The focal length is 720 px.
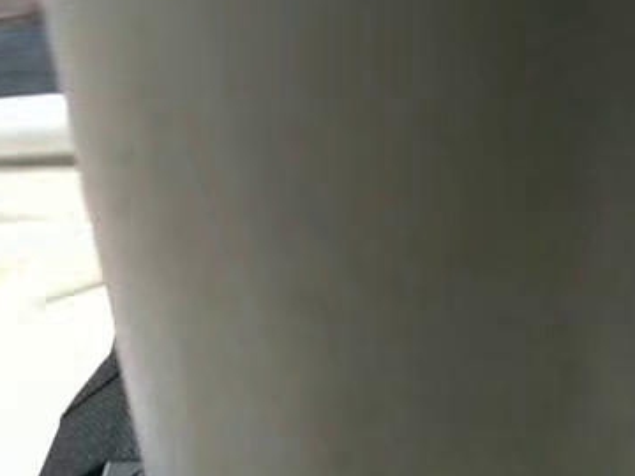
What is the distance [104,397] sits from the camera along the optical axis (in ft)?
0.247

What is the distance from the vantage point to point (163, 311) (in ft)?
0.178

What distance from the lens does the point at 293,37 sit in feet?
0.128

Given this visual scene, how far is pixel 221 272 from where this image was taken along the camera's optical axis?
0.049 m

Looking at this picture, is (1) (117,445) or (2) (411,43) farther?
(1) (117,445)

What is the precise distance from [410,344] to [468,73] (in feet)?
0.061

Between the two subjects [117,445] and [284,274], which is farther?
[117,445]

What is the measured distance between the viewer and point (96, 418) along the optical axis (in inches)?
2.88

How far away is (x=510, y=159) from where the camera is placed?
41mm

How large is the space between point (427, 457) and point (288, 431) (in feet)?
0.034

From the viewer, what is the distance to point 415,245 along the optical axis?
0.044 m

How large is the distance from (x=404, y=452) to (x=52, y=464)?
0.119 feet

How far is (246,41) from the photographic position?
0.131 ft

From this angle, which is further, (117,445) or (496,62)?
(117,445)

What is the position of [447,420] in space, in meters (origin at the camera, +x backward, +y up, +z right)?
(-0.052, -0.013, 0.009)

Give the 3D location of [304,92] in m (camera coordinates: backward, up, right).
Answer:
(-0.040, 0.008, -0.001)

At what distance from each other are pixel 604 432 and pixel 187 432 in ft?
0.104

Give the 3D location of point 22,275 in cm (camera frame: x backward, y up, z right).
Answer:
(-34.1, -1.8, -14.1)

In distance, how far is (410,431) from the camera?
0.052 m
